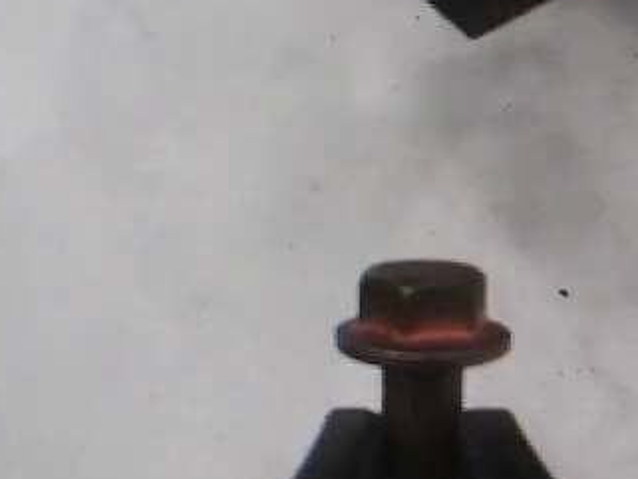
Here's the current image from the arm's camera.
> Which one is more distant from the lens: the point at column 183, row 305 or the bolt seen at column 420, row 320? Return JSON.
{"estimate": "point at column 183, row 305"}
> I need the actual distance from the point at column 307, row 70 to the white bench seen at column 24, row 175, not the on-screen one. (Unit: cm) Return JSON.
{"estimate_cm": 7.4}
> From where this photo was taken, how far away is the white bench seen at column 24, row 175? (Unit: cm) Return JSON.
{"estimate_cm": 24.8}
> Please identify which of the point at column 472, row 209 and the point at column 432, row 420 is nearest the camera. Return JSON.
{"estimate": "point at column 432, row 420"}
> Please give distance of the bolt seen at column 420, row 320 from the point at column 472, row 209. (Unit: cm) Return JSON.
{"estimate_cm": 12.1}
> Could you tell me how far apart the point at column 432, row 420 and the point at column 400, row 257 really are? (Unit: cm) Return JSON.
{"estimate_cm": 11.7}
> Report the depth value at the point at column 191, row 138. (Unit: cm) Return JSON.
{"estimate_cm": 24.4}
> At what distance from the camera does the point at column 307, row 70 appear? (Unit: cm) Return JSON.
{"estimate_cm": 24.5}
